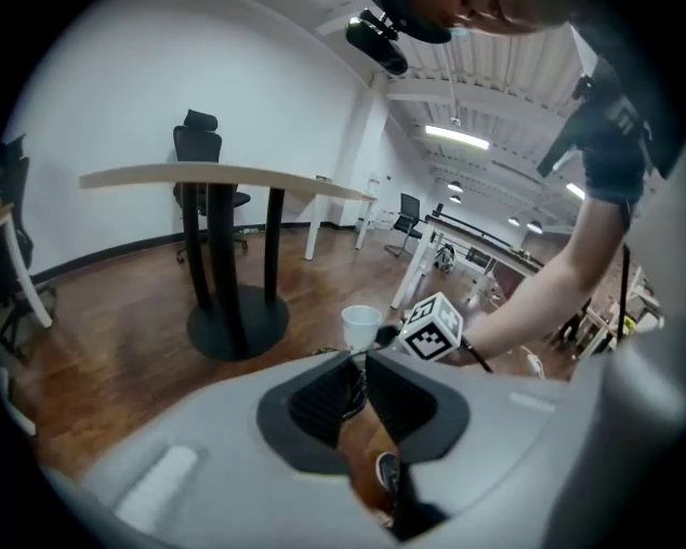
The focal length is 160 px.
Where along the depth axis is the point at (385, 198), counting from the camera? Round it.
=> Maybe 3.6 m.
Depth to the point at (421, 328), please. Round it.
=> 0.2 m or so.
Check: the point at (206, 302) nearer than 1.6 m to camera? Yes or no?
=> Yes.
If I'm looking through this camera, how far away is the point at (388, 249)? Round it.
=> It's roughly 2.5 m from the lens.
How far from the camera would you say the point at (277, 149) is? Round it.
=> It's about 1.4 m away.
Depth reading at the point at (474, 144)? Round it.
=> The point at (474, 144) sits about 1.8 m away.
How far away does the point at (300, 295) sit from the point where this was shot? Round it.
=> About 1.1 m from the camera.
